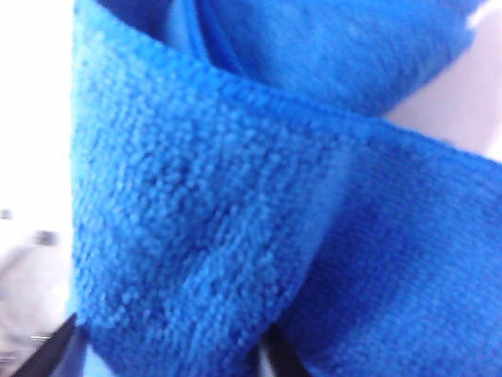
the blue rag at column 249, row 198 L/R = right
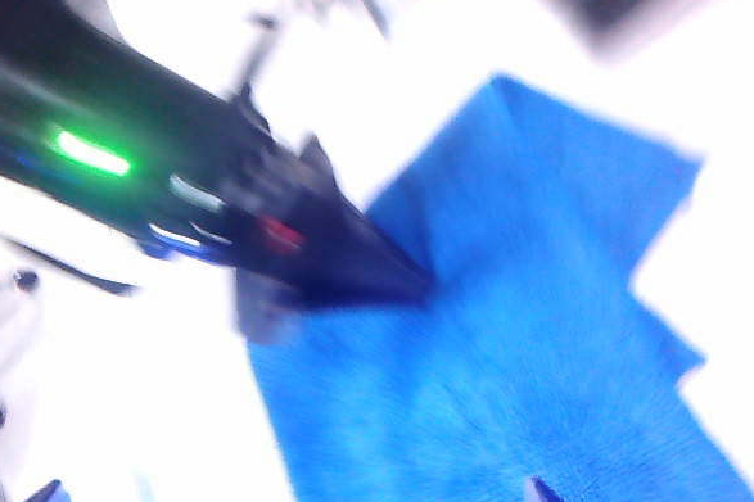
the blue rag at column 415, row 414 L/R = right
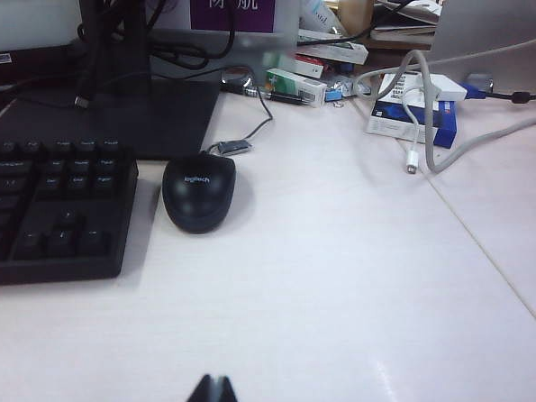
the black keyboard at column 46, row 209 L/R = left
